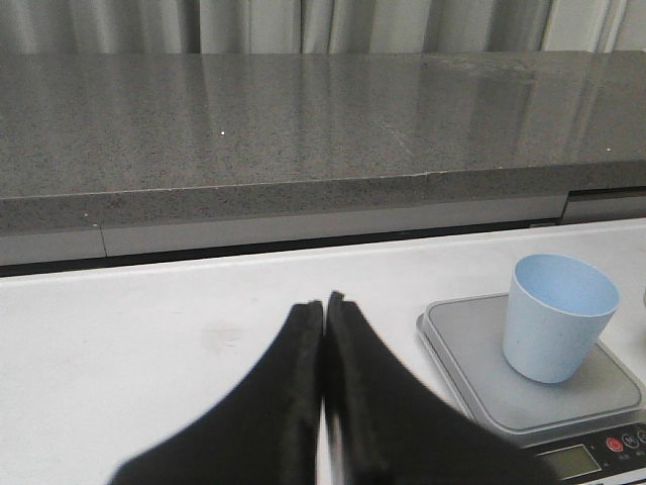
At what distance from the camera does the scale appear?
approximately 42.0 centimetres
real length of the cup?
approximately 10.0 centimetres
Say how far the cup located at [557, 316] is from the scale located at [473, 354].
approximately 9.3 centimetres
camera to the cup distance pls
approximately 34.8 centimetres
